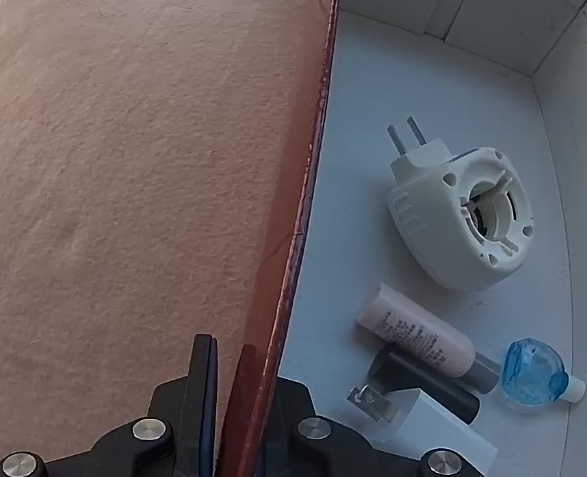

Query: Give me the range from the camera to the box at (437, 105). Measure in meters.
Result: 0.248
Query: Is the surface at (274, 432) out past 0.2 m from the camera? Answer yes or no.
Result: No.
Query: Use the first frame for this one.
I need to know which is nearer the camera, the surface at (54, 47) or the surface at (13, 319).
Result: surface at (13, 319)
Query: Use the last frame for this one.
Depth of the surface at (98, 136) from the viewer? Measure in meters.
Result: 0.197
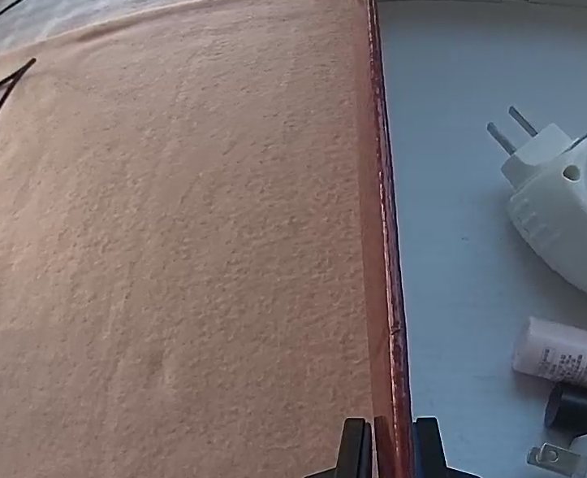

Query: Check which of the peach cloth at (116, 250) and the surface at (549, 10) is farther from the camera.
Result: surface at (549, 10)
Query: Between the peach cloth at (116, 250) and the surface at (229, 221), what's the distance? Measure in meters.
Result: 0.056
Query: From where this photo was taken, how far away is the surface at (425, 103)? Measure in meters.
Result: 0.227
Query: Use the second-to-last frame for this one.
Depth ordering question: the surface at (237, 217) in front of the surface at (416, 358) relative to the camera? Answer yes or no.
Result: No.
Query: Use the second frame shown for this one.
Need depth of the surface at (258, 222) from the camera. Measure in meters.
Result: 0.212
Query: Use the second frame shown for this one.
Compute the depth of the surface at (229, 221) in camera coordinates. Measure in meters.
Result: 0.215
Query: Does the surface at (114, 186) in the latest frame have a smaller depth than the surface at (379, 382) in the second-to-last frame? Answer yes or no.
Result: No.
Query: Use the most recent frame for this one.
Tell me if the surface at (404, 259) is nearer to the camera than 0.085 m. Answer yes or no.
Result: No.
